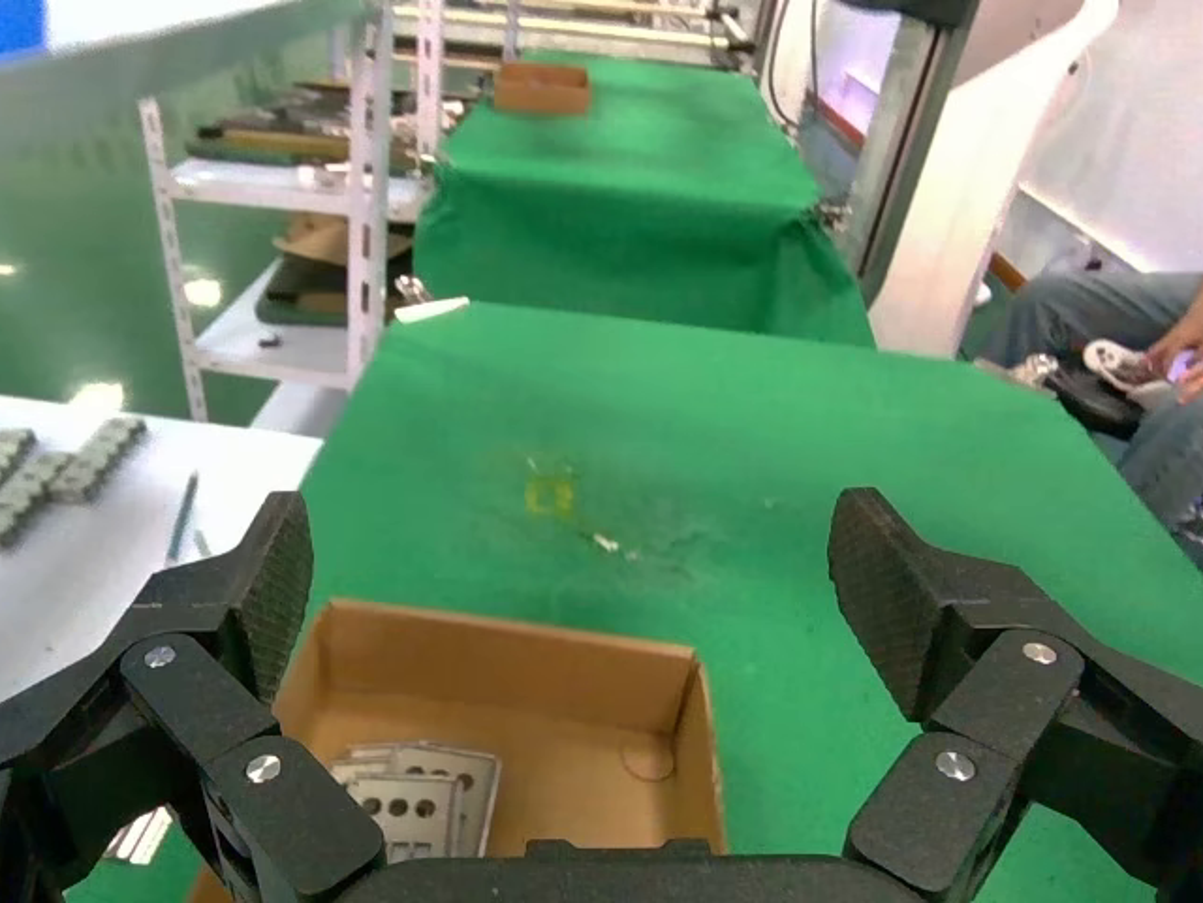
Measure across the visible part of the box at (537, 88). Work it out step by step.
Real size ≈ 17.7 cm
Opposite edges: (495, 88), (589, 88)
Size in pixels = 589 − 495 = 94 px
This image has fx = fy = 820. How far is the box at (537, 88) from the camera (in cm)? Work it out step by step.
Distance from the camera = focal length × real size / size in pixels = 820 × 17.7 / 94 = 154.4 cm
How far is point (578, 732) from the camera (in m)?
0.390
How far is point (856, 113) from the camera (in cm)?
501.2
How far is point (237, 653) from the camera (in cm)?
12.1
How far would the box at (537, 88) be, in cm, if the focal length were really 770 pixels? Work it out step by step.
Distance from the camera = focal length × real size / size in pixels = 770 × 17.7 / 94 = 145.0 cm
